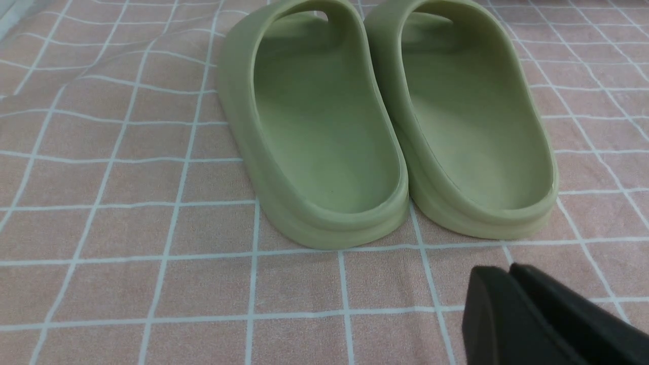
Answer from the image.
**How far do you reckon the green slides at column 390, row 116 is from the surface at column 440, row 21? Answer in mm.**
125 millimeters.

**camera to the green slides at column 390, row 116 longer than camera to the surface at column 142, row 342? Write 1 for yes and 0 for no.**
1

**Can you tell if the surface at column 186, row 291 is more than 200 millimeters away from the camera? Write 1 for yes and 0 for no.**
1

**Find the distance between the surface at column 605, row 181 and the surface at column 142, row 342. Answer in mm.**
301 millimeters.

